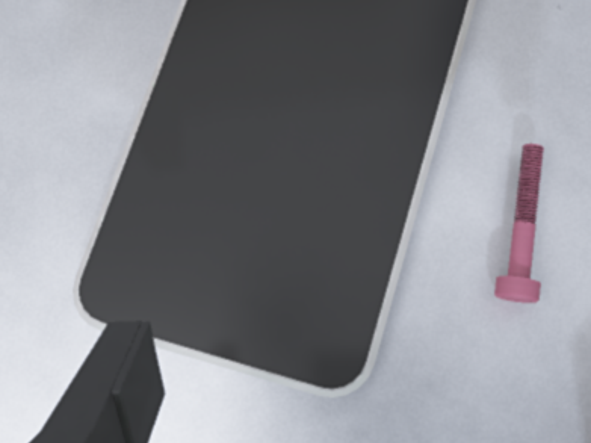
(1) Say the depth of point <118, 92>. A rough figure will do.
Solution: Roughly 21 centimetres
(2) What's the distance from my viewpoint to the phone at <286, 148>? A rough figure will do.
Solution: Roughly 19 centimetres
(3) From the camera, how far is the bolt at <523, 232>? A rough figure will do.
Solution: Roughly 18 centimetres
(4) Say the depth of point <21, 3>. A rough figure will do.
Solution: Roughly 22 centimetres
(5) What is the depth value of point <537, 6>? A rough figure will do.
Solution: Roughly 20 centimetres
